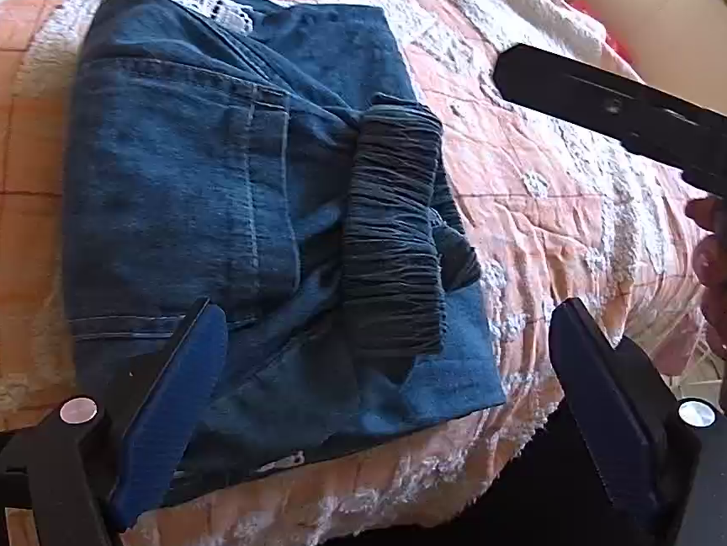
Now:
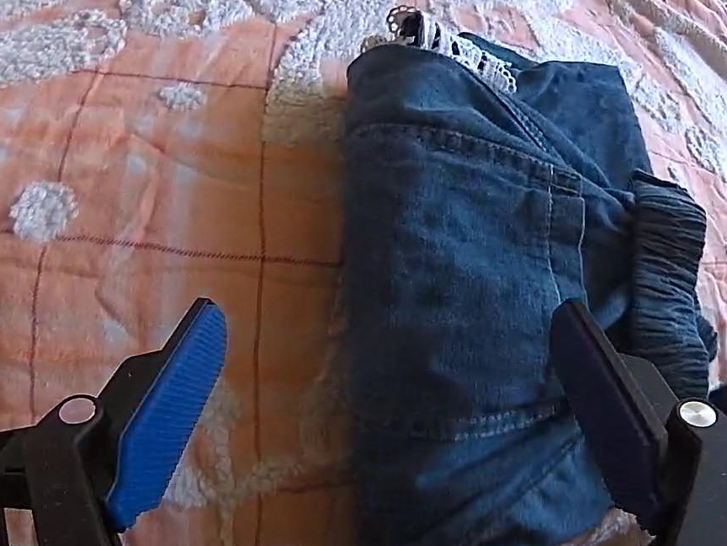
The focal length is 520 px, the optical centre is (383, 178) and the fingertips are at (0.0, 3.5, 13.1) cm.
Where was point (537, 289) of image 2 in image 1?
[223, 194]
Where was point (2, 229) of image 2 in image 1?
out of view
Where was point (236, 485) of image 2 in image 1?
out of view
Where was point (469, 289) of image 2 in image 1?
[152, 195]
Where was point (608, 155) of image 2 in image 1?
[362, 88]
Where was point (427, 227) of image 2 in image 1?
[119, 142]
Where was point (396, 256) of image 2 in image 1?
[90, 170]
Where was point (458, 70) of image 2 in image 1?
[174, 9]
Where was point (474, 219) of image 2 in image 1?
[168, 134]
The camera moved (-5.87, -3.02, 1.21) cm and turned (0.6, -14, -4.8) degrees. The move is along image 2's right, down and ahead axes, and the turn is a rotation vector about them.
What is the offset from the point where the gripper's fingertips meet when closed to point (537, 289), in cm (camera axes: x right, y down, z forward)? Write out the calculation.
Same point in image 1: (223, 194)
Lens distortion: small
Without the rotation = (223, 194) rotated by (-0.6, 14, 4.8) degrees = (354, 191)
Disparity in x = 354 - 537 = -183 px
Pixels from centre = 354 - 383 = -29 px
Depth = (focal length * move right - pixels from centre * move ahead) / disparity = (520 * (-5.87) - (-29) * 1.21) / (-183) = (-3052.4 - (-35.09)) / (-183) = -3017.31 / (-183) = 16.5 cm
Right of the camera: about 5.1 cm
Down from the camera: about 3.7 cm
Offset = (right, down, depth) - fingertips = (5.1, 3.7, 16.5) - (0.0, 3.5, 13.1) = (5.1, 0.2, 3.4) cm
Between the fingers? no
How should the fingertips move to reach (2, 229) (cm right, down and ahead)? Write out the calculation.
Same point in image 1: out of view, so can't triangulate
Depth: about 14.0 cm
Right of the camera: about -12.8 cm
Down from the camera: about 1.7 cm
Offset = (right, down, depth) - fingertips = (-12.8, 1.7, 14.0) - (0.0, 3.5, 13.1) = (-12.8, -1.8, 0.9) cm
Between the fingers? no
